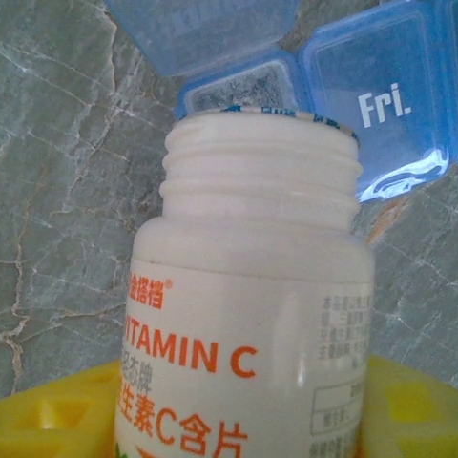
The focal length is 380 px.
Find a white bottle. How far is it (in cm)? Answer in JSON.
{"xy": [246, 338], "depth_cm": 5.4}
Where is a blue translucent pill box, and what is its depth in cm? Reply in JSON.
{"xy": [433, 80], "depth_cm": 8.0}
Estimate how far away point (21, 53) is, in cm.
9.6
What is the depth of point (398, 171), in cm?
8.8
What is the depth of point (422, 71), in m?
0.079
